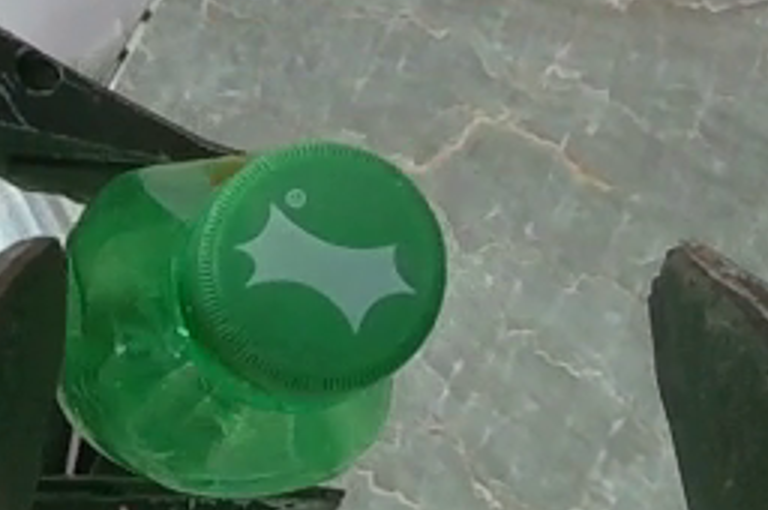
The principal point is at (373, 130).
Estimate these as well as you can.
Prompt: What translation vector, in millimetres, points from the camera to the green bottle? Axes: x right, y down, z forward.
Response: (-14, 19, 137)

